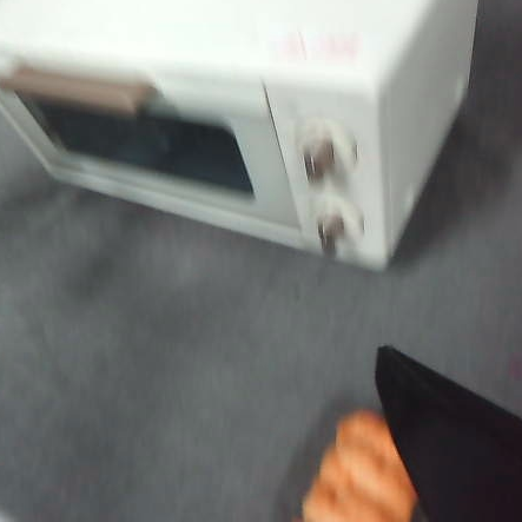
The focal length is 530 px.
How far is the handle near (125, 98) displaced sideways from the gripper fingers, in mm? Maybe 37 mm left.
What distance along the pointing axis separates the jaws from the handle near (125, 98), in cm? Around 24.2 cm to go.
